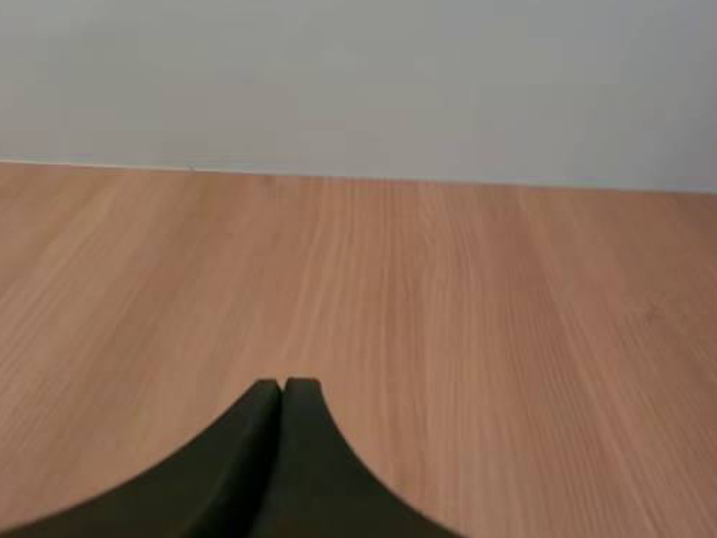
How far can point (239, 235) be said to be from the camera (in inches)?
15.83

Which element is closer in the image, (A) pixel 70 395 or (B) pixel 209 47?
(A) pixel 70 395

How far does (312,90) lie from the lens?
440mm

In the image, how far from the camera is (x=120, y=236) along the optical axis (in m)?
0.398

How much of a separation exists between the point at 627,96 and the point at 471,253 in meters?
0.185

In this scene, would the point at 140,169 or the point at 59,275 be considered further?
the point at 140,169

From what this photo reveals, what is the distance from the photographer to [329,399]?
282 mm

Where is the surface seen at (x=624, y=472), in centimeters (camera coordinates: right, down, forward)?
(11.9, 9.1, 25.2)

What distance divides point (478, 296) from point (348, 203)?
0.459ft

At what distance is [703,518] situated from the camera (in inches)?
9.27

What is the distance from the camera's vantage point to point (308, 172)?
1.579ft

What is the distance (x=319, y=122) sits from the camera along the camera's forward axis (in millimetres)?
454

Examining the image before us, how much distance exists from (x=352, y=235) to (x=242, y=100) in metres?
0.152

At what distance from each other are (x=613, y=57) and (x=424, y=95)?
0.469 feet

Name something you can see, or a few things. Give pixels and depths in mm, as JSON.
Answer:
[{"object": "table", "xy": [488, 289], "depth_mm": 356}]

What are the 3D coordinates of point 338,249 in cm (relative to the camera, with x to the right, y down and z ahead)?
(-1.4, -1.4, 38.9)

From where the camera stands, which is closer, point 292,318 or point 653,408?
point 653,408

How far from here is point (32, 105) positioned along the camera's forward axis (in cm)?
46.4
